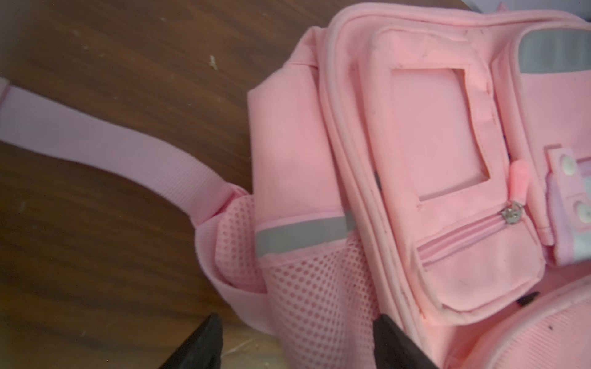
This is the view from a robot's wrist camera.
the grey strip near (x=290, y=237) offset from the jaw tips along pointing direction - 1cm
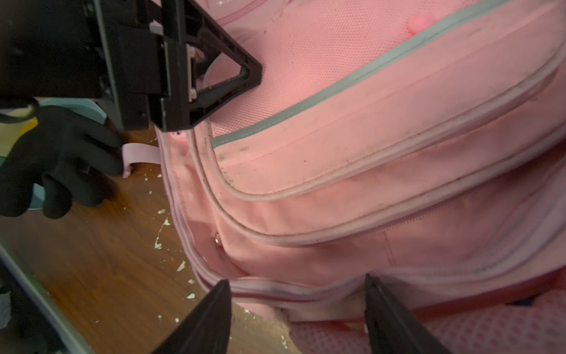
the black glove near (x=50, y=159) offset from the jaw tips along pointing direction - 15cm
